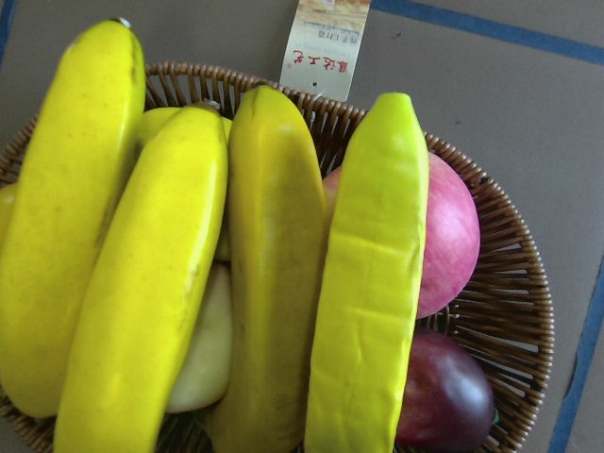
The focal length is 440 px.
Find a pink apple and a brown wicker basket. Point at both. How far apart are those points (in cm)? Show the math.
Pink apple: pixel (452, 236), depth ≈ 18.1 cm
Brown wicker basket: pixel (510, 283), depth ≈ 23.1 cm
Offset across the image ≈ 5.5 cm
Depth offset = 23.1 − 18.1 = 5.0 cm
Distance = √(offset across the image² + depth offset²) = √(5.5² + 5.0²) = 7.4 cm
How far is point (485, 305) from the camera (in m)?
0.243
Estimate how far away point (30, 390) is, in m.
0.171
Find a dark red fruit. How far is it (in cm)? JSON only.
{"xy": [444, 396], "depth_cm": 20.3}
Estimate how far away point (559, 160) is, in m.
0.262
